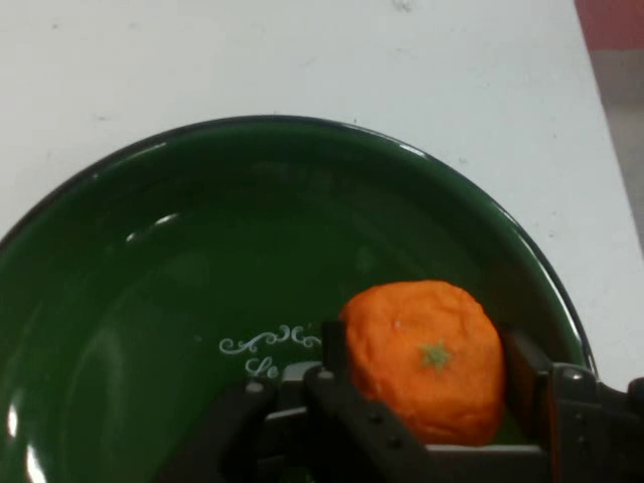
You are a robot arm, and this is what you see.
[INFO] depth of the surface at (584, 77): 29.3 cm
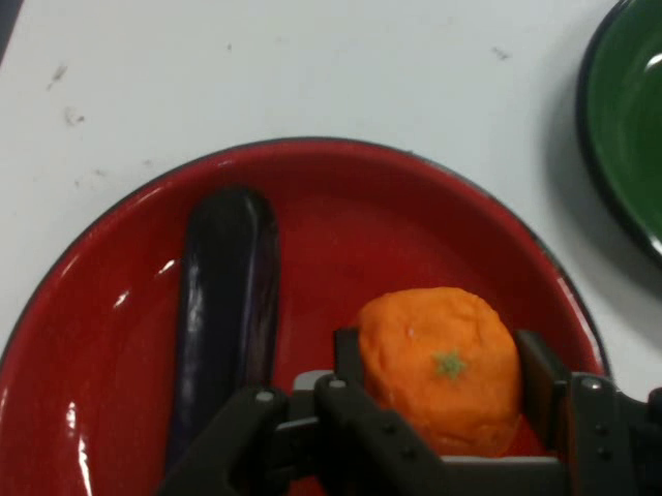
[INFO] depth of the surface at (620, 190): 26.4 cm
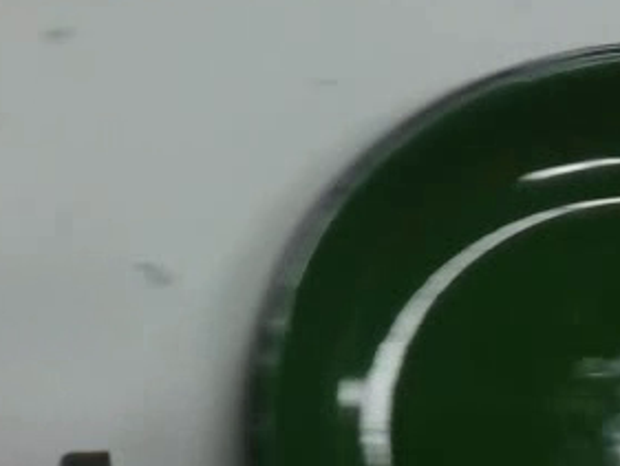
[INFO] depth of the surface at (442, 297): 38.7 cm
